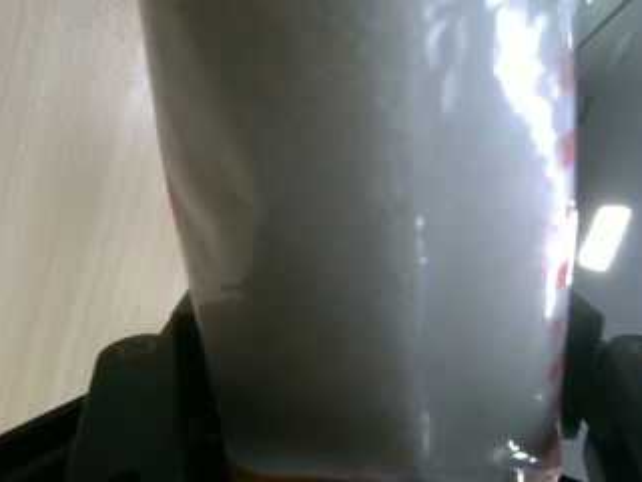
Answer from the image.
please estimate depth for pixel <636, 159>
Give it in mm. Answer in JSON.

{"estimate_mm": 2110}

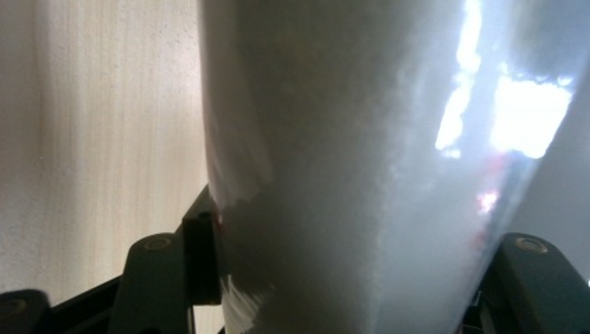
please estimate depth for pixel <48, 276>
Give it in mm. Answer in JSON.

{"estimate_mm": 145}

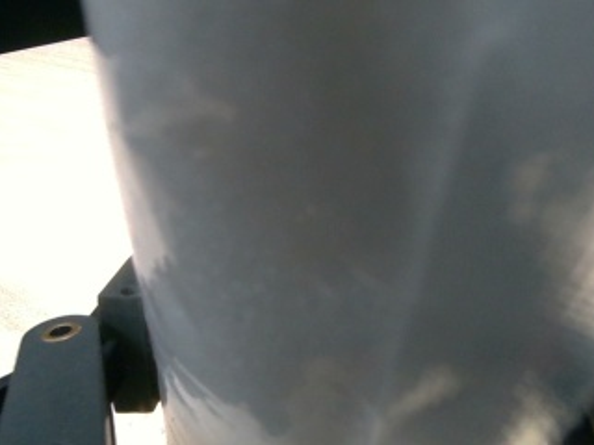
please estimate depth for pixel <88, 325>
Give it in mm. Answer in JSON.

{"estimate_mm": 66}

